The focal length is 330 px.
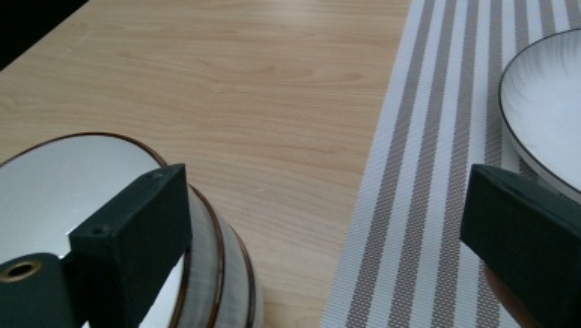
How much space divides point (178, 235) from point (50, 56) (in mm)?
494

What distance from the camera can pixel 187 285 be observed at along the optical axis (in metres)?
0.094

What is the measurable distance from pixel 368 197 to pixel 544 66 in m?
0.181

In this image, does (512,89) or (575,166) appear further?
(512,89)

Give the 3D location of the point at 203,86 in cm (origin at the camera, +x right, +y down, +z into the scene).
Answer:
(-9.1, -8.2, 34.7)

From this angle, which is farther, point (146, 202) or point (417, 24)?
point (417, 24)

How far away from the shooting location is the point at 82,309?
0.212ft

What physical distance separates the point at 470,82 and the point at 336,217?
0.175 m

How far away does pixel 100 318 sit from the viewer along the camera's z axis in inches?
2.61

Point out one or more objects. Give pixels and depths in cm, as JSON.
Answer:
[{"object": "white plate", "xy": [568, 107], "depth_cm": 24.1}, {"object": "striped mat", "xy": [425, 166], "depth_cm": 24.2}]

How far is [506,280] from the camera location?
0.249ft

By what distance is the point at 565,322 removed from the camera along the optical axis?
0.061 m

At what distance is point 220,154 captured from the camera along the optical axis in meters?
0.287

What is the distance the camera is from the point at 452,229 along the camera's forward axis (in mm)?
211

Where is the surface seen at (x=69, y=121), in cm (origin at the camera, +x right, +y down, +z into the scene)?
(-23.6, -4.6, 35.4)

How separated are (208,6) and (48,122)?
0.246m

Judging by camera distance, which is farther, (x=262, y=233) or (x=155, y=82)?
(x=155, y=82)

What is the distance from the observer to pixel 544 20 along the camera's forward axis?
0.312 metres
